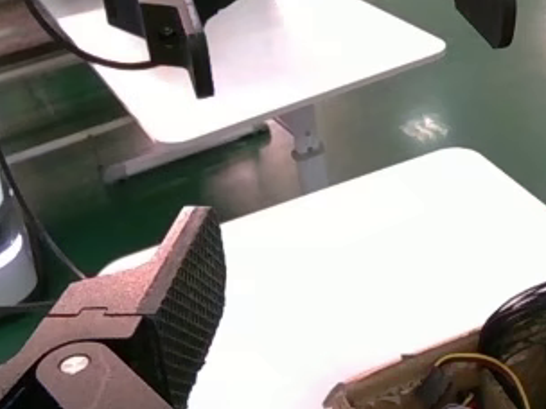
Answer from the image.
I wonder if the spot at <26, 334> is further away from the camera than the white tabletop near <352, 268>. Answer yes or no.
Yes.

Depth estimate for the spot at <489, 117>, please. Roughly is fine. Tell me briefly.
Estimated at 2.5 metres.

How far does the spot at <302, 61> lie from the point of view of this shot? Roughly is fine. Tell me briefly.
1.5 metres or so.

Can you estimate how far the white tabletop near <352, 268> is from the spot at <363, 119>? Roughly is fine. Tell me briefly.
Straight line: 1.7 metres.

